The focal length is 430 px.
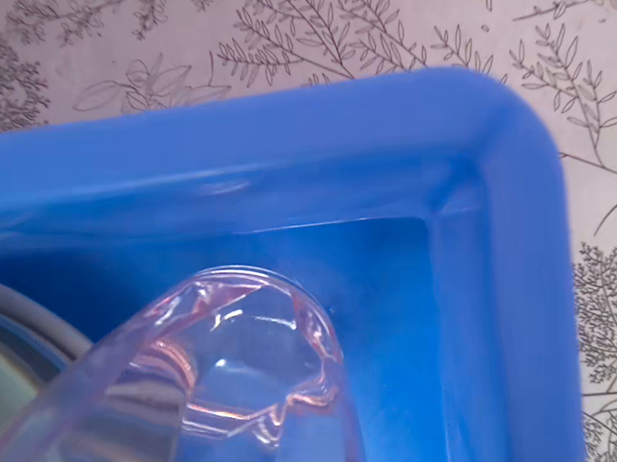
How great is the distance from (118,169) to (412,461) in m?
0.137

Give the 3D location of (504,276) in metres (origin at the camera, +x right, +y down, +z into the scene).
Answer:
(0.030, 0.007, 0.061)

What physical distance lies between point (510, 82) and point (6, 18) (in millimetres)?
200

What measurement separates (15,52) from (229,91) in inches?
3.55

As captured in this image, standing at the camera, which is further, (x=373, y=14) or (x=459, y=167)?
(x=373, y=14)

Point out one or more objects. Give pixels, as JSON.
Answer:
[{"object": "pink tumbler", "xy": [231, 390]}]

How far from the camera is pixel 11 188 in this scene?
0.080m

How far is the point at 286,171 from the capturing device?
71 mm

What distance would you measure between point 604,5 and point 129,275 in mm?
199

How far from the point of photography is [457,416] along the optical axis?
5.84 inches

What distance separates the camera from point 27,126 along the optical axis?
0.644ft

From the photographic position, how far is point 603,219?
0.469 feet

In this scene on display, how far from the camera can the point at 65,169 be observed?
3.06 inches

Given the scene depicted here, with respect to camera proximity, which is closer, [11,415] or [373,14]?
[11,415]

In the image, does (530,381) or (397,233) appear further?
(397,233)

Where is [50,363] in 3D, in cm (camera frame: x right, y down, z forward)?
(-7.4, 3.7, 13.7)

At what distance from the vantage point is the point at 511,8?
5.98 inches

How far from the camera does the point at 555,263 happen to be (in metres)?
0.059
